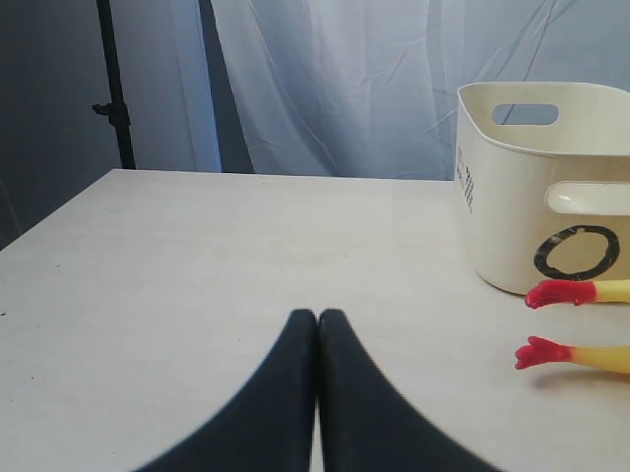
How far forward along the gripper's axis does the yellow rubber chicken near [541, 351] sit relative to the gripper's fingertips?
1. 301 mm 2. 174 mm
2
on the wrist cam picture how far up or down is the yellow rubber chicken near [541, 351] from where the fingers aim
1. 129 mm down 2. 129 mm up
1
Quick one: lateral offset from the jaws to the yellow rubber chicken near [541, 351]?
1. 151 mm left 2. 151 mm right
2
